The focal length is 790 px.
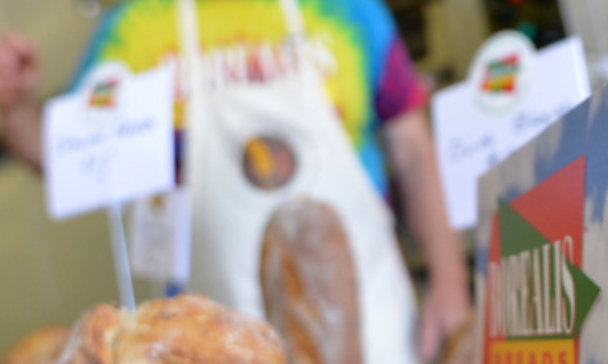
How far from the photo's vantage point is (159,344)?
2.13ft

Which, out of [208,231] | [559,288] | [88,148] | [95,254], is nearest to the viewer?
[559,288]

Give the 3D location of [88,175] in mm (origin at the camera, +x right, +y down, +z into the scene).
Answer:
(-321, -7, 1233)

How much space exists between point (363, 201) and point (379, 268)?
20cm

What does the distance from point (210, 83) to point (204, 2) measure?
23 cm

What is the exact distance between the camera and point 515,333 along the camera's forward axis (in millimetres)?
600

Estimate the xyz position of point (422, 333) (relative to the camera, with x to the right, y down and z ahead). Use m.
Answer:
(0.25, 0.31, 1.60)

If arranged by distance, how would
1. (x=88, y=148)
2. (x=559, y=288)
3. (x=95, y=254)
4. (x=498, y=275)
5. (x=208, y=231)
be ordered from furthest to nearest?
1. (x=95, y=254)
2. (x=208, y=231)
3. (x=88, y=148)
4. (x=498, y=275)
5. (x=559, y=288)

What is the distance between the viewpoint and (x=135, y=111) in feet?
3.97

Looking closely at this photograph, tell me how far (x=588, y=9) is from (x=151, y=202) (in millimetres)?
1098

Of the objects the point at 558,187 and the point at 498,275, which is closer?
the point at 558,187

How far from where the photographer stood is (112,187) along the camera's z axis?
120 cm

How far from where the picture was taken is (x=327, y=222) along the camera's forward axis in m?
1.14

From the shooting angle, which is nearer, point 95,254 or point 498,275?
point 498,275

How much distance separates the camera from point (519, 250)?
0.58 m

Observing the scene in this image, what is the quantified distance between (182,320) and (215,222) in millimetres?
1272

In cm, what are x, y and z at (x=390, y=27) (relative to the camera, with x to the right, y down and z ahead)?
(23, -39, 206)

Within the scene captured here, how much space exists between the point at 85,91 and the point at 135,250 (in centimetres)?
32

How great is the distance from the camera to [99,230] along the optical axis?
4.19 m

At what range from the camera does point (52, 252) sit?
4.54m

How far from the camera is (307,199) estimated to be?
1.19 m

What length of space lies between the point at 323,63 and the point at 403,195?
1.30ft

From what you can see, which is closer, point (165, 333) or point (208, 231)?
point (165, 333)
